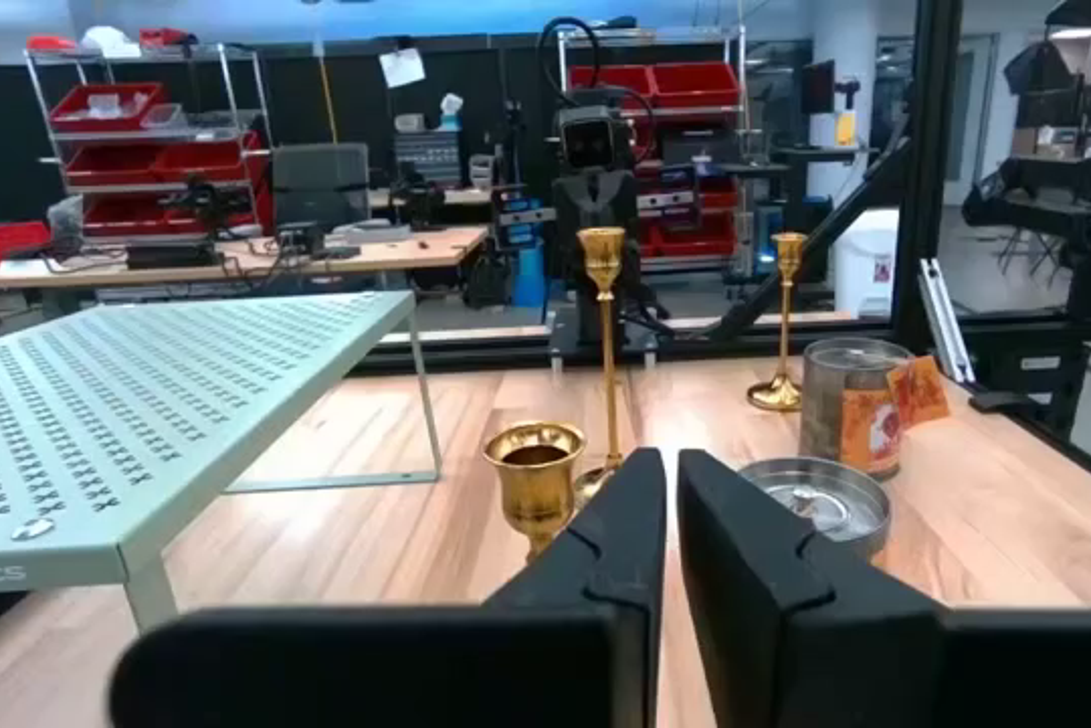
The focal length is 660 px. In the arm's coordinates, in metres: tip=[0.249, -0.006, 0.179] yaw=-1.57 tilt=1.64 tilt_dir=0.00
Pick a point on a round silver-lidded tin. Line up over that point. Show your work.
Round silver-lidded tin: pixel (821, 488)
Spot straight below the gripper: below the image
Offset right in the image ≈ 0.085 m
Offset up in the image ≈ 0.185 m
Image right, in the arm's axes = (cos(yaw), sin(yaw)) = (cos(-1.57), sin(-1.57)) = (0.001, -1.000)
Image up, in the arm's axes = (-sin(yaw), cos(yaw)) = (1.000, 0.001)
Move = offset right · image right + offset up · image up = 0.085 · (0.001, -1.000) + 0.185 · (1.000, 0.001) = (0.185, -0.085) m
Goal = tip + move = (0.249, -0.006) + (0.185, -0.085) = (0.434, -0.091) m
Length of the move = √(0.185² + (-0.085)²) = 0.204 m
Already lined up (within 0.02 m)? 0.204 ≥ 0.02, so no
